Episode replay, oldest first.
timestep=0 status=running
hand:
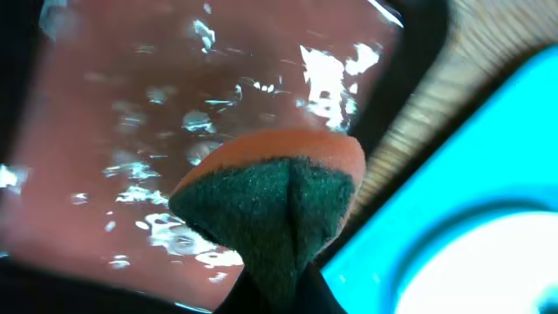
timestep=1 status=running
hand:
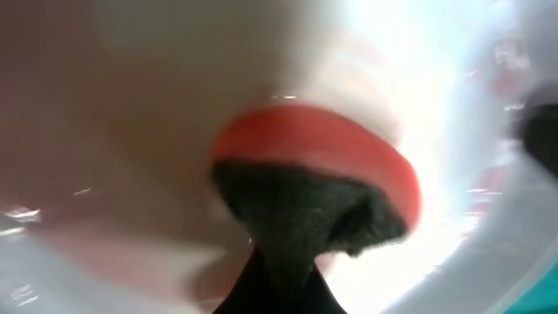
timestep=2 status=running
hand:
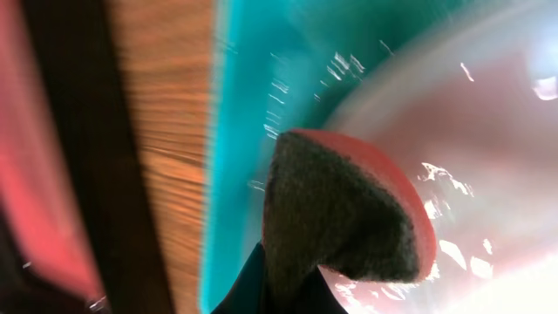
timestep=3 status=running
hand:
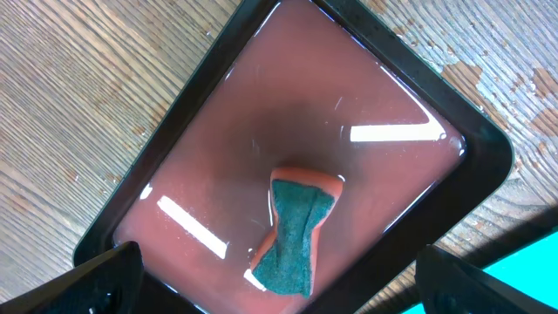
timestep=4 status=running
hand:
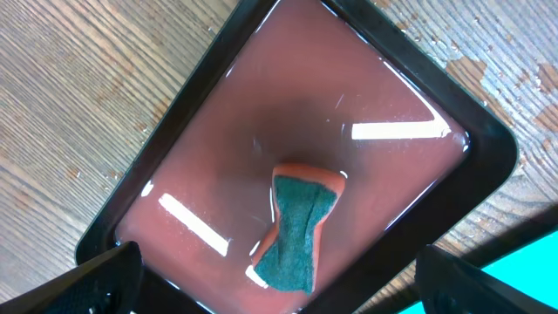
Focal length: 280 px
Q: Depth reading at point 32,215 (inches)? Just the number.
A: 10.0
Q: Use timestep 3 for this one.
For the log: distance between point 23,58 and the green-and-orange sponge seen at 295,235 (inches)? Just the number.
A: 9.7
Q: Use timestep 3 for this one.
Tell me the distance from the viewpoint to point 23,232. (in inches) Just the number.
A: 10.1
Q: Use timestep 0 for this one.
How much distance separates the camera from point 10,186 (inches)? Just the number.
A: 6.7
